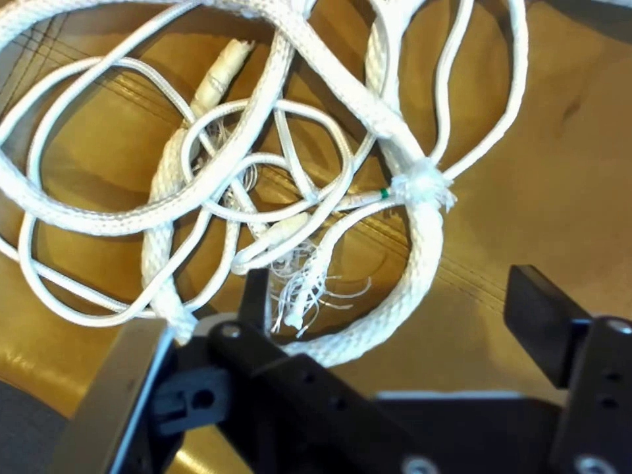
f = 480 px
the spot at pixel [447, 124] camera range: 26.9 cm
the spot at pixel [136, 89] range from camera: 28.3 cm
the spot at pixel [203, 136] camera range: 27.0 cm
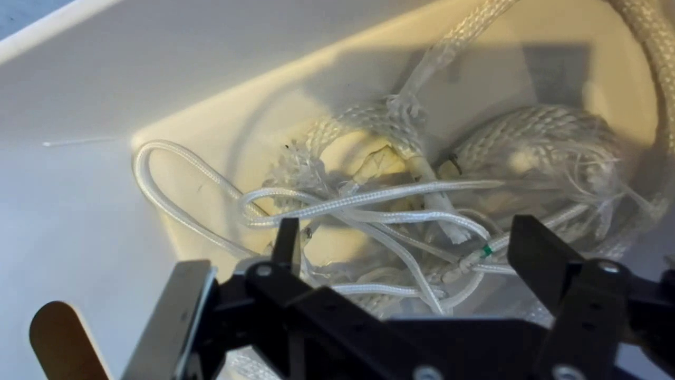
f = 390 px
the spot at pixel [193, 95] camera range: 25.0 cm
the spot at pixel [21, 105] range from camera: 16.5 cm
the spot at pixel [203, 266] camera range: 11.5 cm
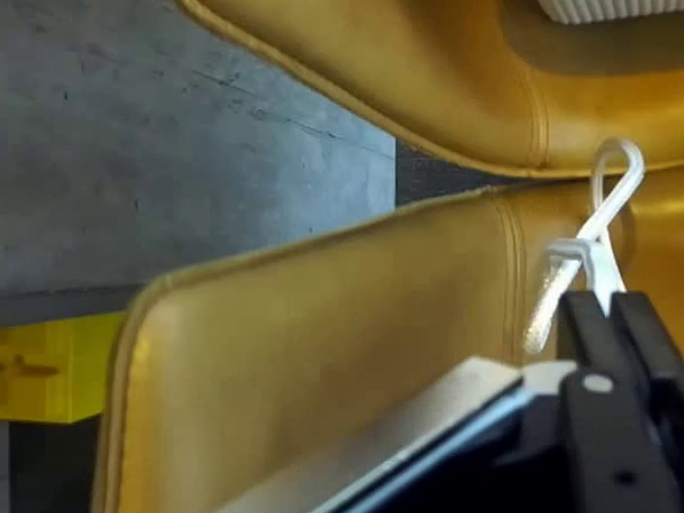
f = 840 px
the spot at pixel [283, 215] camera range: 81.6 cm
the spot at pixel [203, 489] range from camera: 25.0 cm
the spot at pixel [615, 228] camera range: 44.5 cm
